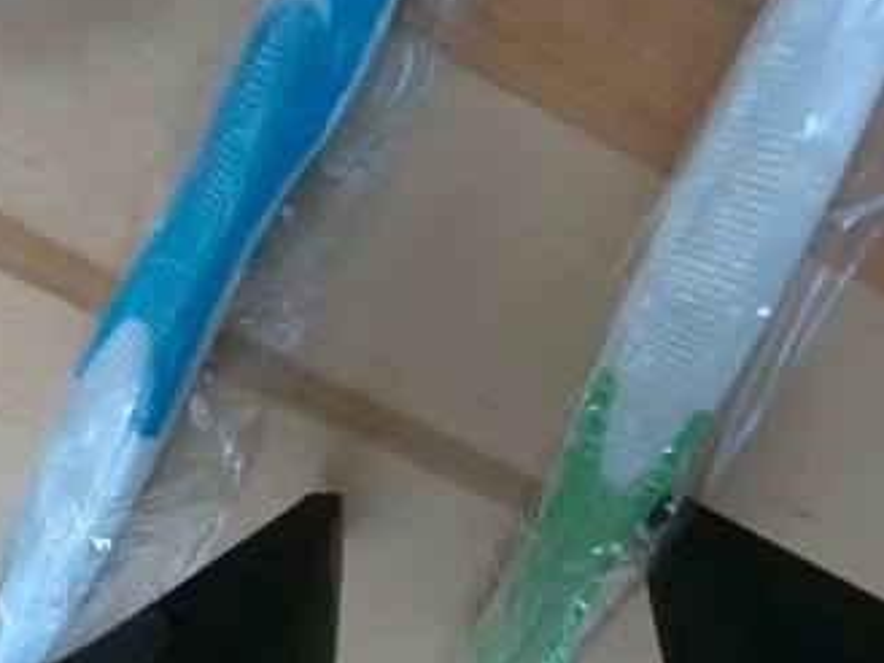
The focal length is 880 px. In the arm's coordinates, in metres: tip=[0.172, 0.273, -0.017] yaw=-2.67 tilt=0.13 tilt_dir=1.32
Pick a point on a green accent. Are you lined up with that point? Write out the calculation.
Green accent: pixel (578, 567)
Going straight down, the gripper lands at: (498, 530)
Gap right in the picture ≈ 0.010 m
Gap up in the picture ≈ 0.000 m
Picture right, in the arm's axes = (cos(yaw), sin(yaw)) = (cos(-2.67), sin(-2.67)) = (-0.891, -0.454)
Picture up, in the arm's axes = (-sin(yaw), cos(yaw)) = (0.454, -0.891)
Move = gap right × picture right + gap up × picture up = 0.010 × (-0.891, -0.454) + 0.000 × (0.454, -0.891) = (-0.009, -0.005) m
Goal = tip + move = (0.172, 0.273) + (-0.009, -0.005) = (0.163, 0.268) m
Distance to move = √((-0.009)² + (-0.005)²) = 0.010 m
Lined up (within 0.02 m)? 0.010 < 0.02, so yes
